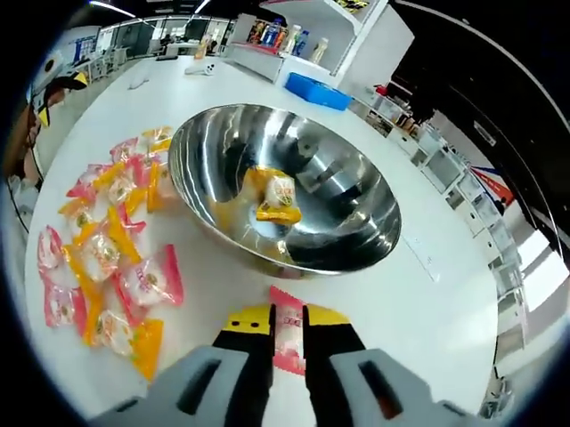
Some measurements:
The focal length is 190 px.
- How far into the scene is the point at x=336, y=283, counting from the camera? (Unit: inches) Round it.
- 7 in
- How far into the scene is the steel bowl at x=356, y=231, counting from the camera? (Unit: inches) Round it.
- 7 in
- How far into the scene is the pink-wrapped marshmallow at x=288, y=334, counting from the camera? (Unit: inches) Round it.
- 5 in
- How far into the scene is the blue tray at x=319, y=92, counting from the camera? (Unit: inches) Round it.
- 26 in
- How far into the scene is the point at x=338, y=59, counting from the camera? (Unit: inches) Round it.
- 29 in
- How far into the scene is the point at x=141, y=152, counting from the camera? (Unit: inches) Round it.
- 7 in
